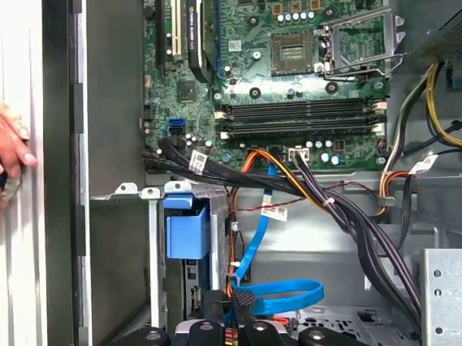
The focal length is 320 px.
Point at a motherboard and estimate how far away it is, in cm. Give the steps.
Position in the image: (252, 66)
Opposite edges: (144, 77), (386, 77)
Size in the image = 386 − 144 = 242 px
Actual size ≈ 24.3 cm
Depth = focal length × actual size / size in the image = 320 × 24.3 / 242 = 32.1 cm
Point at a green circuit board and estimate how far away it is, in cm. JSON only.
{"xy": [252, 27], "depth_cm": 33.2}
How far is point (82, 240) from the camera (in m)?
0.201
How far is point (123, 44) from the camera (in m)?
0.299
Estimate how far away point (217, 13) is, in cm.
33.0
